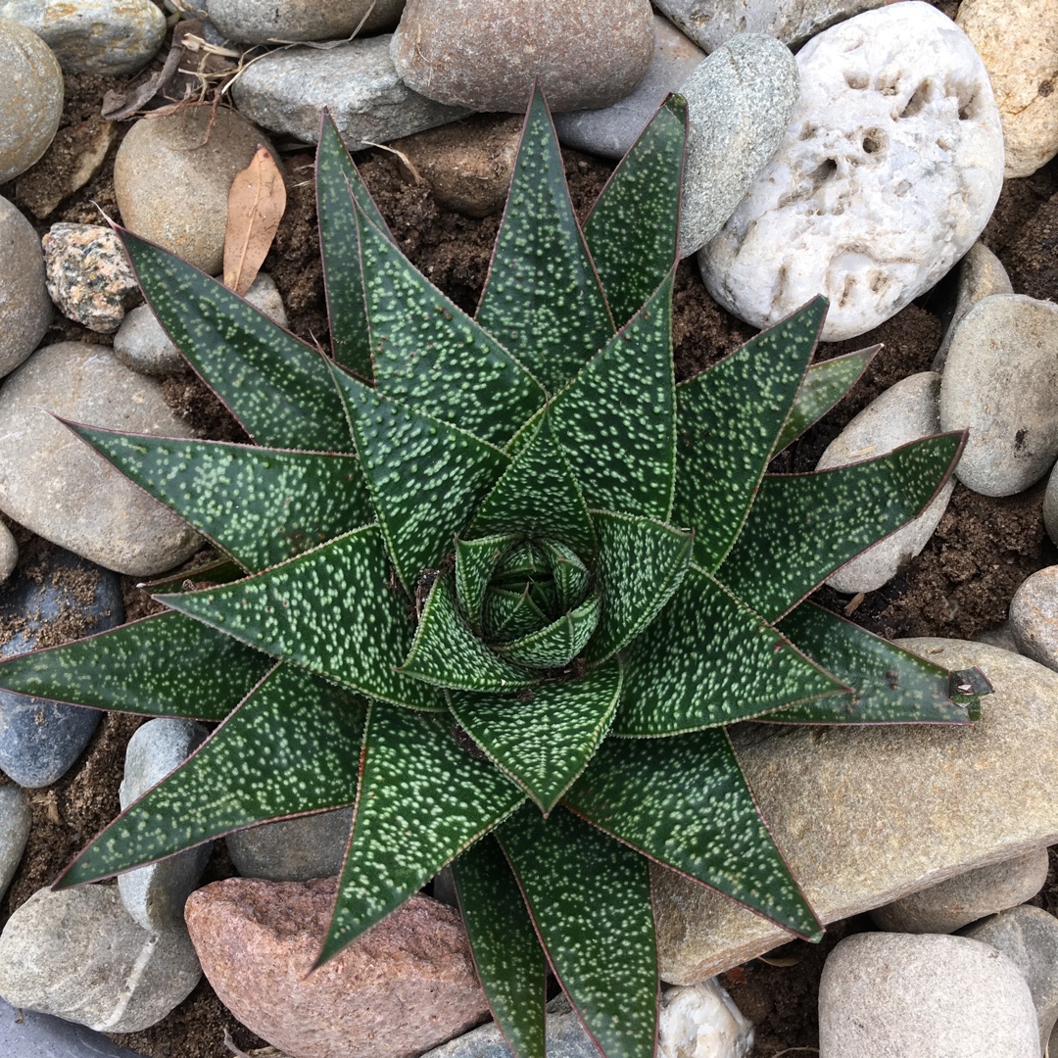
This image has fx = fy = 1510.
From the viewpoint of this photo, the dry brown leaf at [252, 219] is 441mm away.
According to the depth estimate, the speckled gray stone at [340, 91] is 434mm from the camera.
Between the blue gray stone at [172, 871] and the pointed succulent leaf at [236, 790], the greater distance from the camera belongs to the blue gray stone.
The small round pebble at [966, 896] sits 412mm from the camera.
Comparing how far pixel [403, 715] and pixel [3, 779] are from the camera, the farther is pixel [3, 779].
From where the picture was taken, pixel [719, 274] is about 446mm away.
